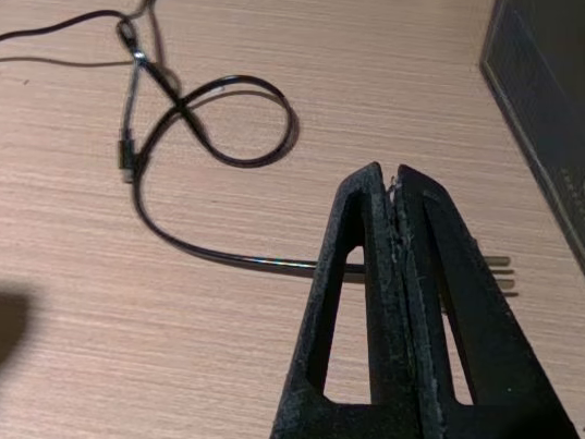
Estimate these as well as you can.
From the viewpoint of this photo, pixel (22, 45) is 467 millimeters away.
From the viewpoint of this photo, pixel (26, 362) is 314 millimeters away.
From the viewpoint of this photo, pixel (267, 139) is 408 millimeters away.
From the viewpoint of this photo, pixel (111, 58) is 459 millimeters away.
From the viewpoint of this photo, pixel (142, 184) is 385 millimeters away.
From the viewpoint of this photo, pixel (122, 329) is 325 millimeters away.
